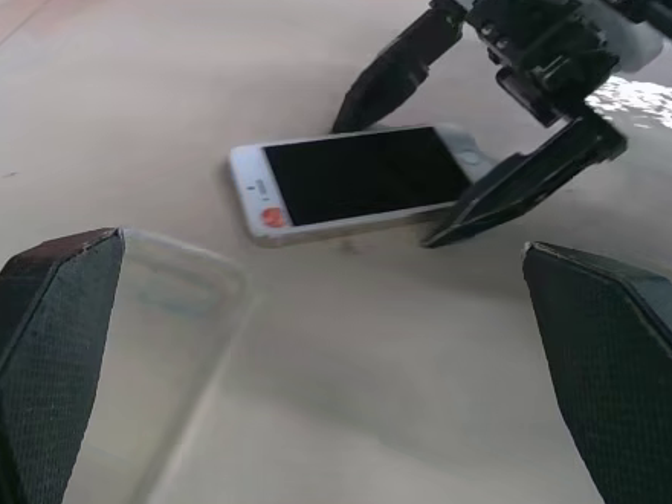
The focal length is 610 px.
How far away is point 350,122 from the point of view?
28.1cm

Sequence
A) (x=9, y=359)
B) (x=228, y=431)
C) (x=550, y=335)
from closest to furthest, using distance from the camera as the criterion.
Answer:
(x=9, y=359)
(x=550, y=335)
(x=228, y=431)

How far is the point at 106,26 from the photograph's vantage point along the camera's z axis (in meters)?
0.317

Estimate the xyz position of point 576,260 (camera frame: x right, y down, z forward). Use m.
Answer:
(0.034, 0.001, 0.089)

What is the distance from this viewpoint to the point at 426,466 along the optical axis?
180 millimetres

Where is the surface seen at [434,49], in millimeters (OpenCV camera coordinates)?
(43, -90, 267)

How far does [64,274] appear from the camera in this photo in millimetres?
73

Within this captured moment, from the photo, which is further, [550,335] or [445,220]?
[445,220]

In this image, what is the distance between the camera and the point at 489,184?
23.6 centimetres

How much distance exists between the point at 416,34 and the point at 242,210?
110 mm

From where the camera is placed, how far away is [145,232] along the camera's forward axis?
224 millimetres

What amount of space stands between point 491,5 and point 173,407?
17.6cm

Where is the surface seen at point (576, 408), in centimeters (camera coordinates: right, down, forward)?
(3.4, 2.2, 9.0)

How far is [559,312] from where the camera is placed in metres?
0.094

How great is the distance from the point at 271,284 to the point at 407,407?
0.207ft

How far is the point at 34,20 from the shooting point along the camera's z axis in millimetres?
313

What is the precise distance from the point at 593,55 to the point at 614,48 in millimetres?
12

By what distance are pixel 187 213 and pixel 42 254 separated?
0.159 metres

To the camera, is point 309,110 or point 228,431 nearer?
point 228,431

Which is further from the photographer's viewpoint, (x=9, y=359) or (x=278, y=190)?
(x=278, y=190)

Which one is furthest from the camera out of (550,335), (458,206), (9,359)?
(458,206)

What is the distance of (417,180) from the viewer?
263mm

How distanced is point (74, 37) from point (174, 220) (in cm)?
15.0
